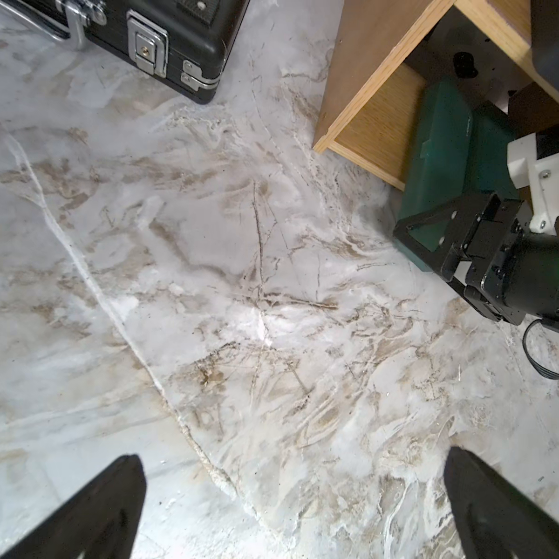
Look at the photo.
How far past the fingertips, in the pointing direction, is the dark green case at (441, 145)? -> Close to 30.0 centimeters.
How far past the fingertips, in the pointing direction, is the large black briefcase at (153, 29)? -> Close to 21.2 centimeters.
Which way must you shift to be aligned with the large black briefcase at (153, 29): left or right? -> Hmm, left.
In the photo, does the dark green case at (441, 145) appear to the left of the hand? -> No
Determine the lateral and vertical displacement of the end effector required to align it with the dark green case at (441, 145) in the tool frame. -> It's 15.6 centimeters to the right and 6.6 centimeters up.
